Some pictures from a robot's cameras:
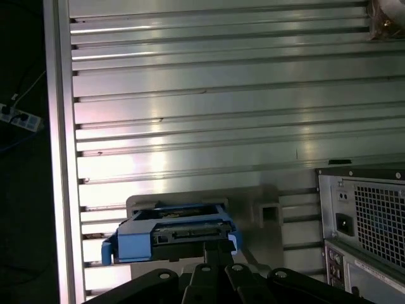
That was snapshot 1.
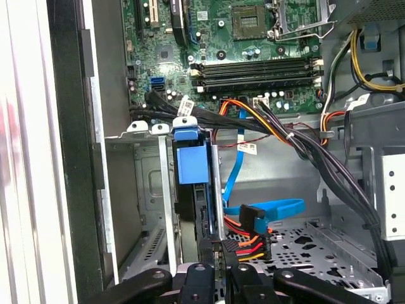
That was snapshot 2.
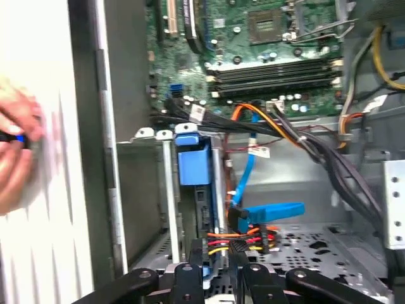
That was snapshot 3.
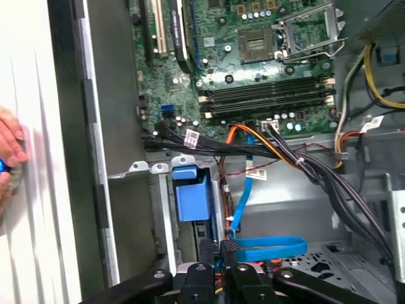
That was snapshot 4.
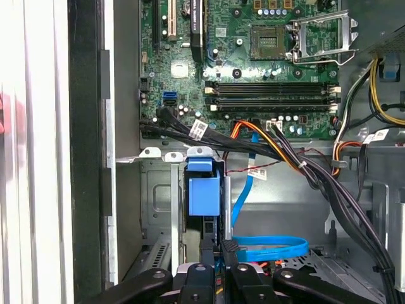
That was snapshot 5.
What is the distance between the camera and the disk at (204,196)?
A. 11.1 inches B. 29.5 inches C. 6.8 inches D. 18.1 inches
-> C
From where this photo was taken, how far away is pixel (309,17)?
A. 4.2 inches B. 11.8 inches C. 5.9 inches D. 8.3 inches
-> B
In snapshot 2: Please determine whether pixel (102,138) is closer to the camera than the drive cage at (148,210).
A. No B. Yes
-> B
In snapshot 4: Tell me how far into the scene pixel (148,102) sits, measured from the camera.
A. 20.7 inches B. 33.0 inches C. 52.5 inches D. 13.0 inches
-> D
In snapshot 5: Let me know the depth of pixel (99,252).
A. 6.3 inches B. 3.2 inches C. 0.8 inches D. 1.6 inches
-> A
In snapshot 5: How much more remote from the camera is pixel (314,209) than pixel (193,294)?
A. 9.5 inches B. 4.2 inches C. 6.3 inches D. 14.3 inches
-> A
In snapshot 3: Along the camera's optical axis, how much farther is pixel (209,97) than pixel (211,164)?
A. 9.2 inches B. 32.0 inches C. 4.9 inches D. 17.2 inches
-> C
